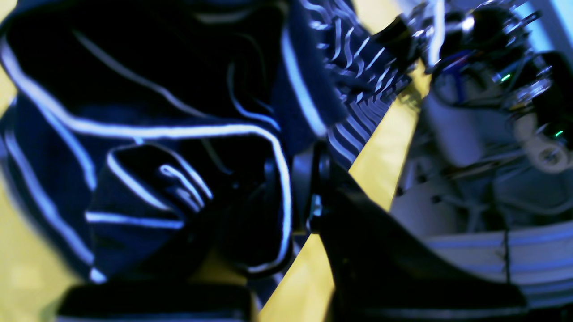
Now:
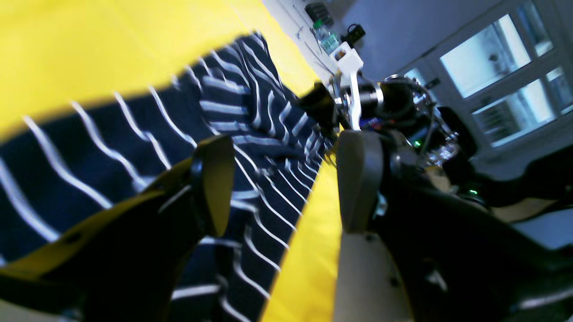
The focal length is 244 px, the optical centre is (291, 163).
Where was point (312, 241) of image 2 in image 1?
[376, 165]
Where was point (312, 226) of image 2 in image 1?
[376, 154]
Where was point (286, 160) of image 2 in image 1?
[361, 92]
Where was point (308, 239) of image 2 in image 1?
[372, 162]
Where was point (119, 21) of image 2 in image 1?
out of view
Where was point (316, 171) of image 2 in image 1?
[386, 107]
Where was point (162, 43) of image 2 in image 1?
out of view
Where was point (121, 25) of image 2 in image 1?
out of view
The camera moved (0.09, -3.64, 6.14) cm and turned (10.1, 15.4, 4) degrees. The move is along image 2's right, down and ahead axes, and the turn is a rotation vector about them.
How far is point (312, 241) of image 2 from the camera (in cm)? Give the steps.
In image 1: (376, 165)
Lens distortion: small
Without the rotation = (376, 165) rotated by (-10.1, -15.4, -4) degrees = (309, 204)
Parallax in y = 204 - 241 = -37 px
Pixels from centre = 204 - 163 = 41 px
Depth = (focal length · move down - pixels from centre · move ahead) / parallax = (244 · (-3.64) - 41 · 6.14) / (-37) = (-888.16 - 251.74) / (-37) = -1139.9 / (-37) = 30.8 cm
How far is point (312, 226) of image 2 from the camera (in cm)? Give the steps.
In image 1: (376, 154)
Lens distortion: small
Without the rotation = (376, 154) rotated by (-10.1, -15.4, -4) degrees = (308, 193)
Parallax in y = 193 - 226 = -33 px
Pixels from centre = 193 - 163 = 30 px
Depth = (focal length · move down - pixels from centre · move ahead) / parallax = (244 · (-3.64) - 30 · 6.14) / (-33) = (-888.16 - 184.2) / (-33) = -1072.36 / (-33) = 32.5 cm
